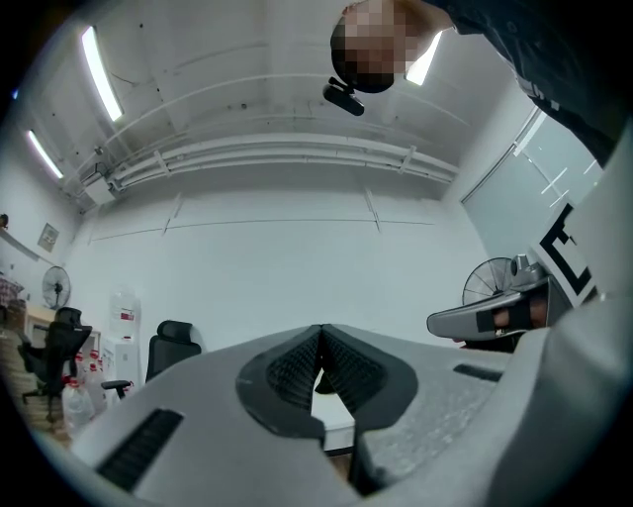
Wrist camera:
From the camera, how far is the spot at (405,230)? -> 160.9 cm
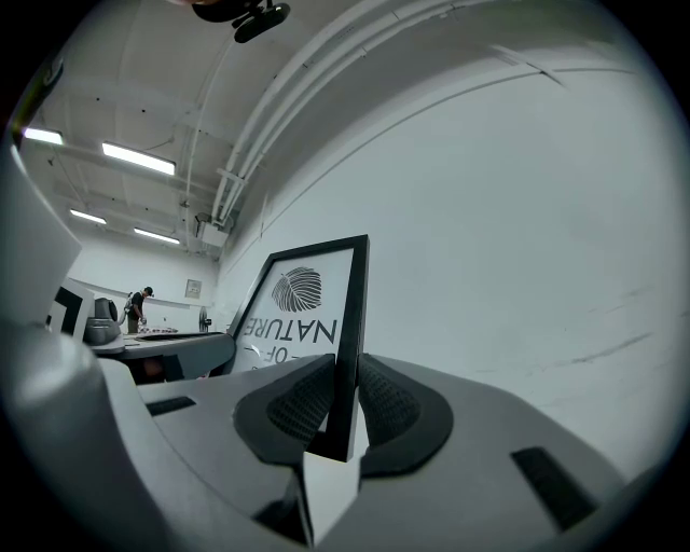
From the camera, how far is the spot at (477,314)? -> 35.7 cm
